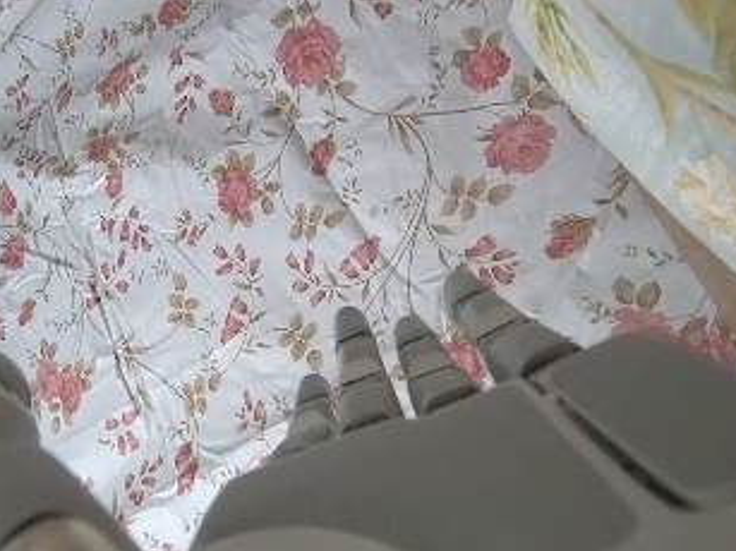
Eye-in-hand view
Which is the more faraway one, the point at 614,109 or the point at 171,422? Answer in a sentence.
I think the point at 171,422.

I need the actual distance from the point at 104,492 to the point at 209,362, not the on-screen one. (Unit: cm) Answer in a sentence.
I get 22.9 cm.

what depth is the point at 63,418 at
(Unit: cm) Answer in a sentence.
Its depth is about 70.0 cm.

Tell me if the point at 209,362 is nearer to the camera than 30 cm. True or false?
False

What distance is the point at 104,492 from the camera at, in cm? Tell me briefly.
67.0 cm or so.

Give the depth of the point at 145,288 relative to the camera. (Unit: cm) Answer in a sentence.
The camera is 68.7 cm from the point at 145,288.

